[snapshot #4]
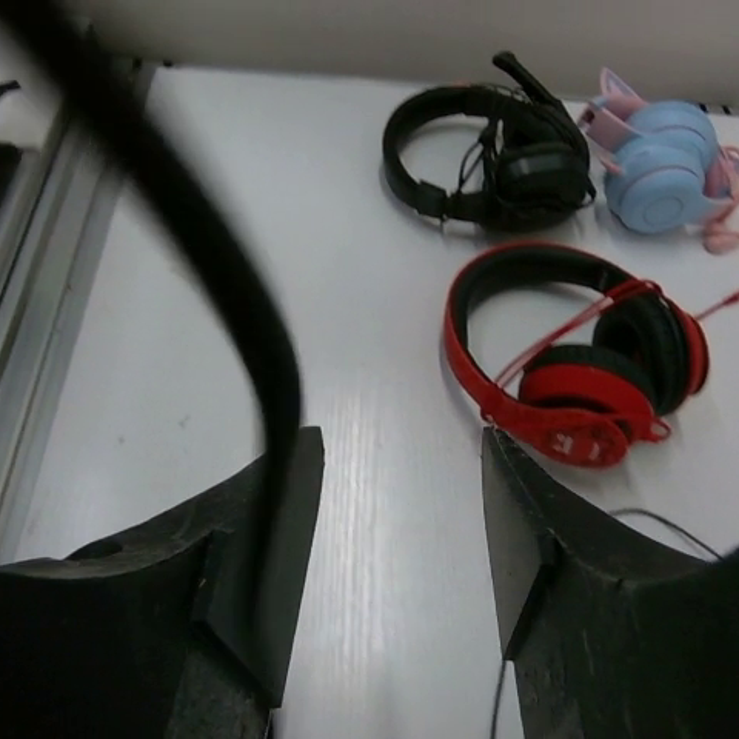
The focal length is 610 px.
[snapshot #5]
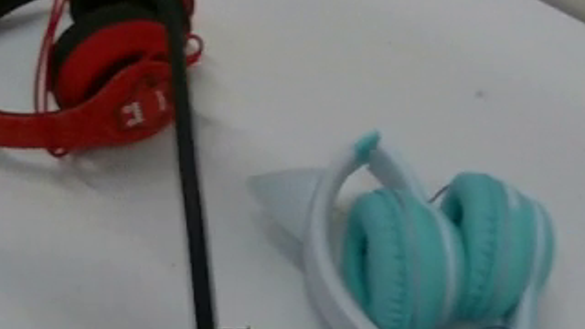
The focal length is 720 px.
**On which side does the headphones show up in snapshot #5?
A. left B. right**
A.

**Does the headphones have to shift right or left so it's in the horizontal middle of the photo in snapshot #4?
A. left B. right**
A.

